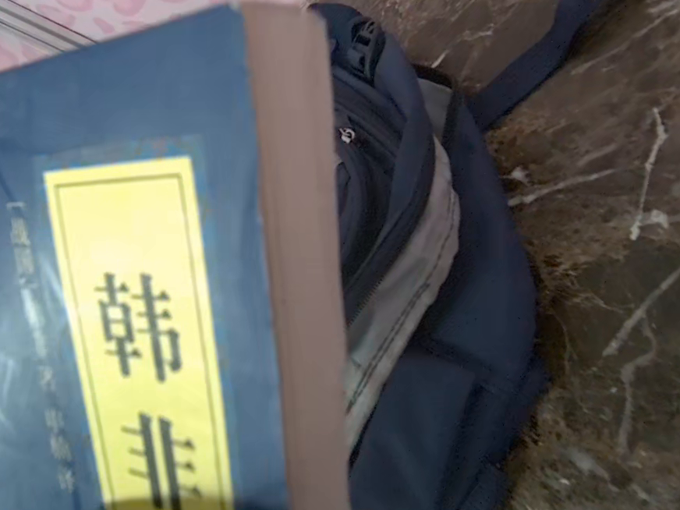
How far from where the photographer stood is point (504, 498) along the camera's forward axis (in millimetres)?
267

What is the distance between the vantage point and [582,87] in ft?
0.949

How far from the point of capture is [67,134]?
6.8 centimetres

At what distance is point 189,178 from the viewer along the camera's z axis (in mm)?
62

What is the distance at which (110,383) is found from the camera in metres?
0.075

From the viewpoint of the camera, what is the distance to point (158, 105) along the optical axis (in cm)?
6.1

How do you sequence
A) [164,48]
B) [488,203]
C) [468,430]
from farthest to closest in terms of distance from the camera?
[488,203], [468,430], [164,48]

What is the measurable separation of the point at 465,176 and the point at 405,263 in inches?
2.54

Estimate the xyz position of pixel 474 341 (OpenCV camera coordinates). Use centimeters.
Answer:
(5.8, 3.6, 26.6)

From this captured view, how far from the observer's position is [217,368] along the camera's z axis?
6.7 cm

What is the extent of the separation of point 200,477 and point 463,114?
269 millimetres

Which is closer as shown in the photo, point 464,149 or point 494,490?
point 494,490

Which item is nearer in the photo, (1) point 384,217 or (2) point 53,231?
(2) point 53,231

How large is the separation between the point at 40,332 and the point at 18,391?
0.016 m

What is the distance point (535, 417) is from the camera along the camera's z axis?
267mm

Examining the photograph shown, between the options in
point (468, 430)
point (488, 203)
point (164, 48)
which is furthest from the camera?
point (488, 203)

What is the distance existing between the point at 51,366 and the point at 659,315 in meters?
0.230

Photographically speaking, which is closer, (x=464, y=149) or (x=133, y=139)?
(x=133, y=139)

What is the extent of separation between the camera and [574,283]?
267mm

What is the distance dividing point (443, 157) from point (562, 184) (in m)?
0.056

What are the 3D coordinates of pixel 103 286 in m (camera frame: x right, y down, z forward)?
(-0.034, 0.004, 0.071)

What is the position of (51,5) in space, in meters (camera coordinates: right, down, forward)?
(-0.450, -0.368, 0.721)

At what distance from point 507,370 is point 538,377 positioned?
0.014 metres
